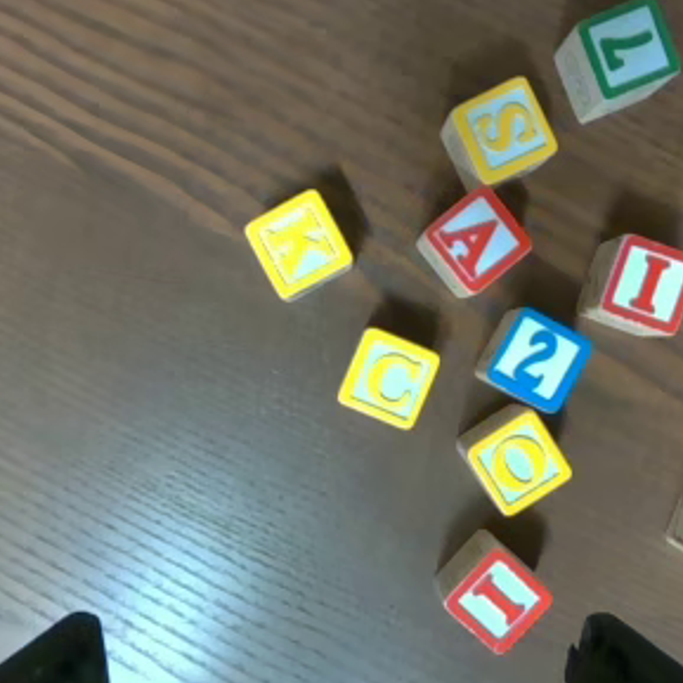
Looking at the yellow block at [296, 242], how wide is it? About 3.0 cm.
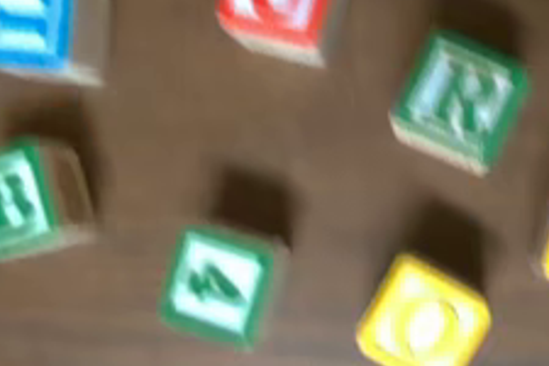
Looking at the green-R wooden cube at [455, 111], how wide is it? About 3.1 cm.
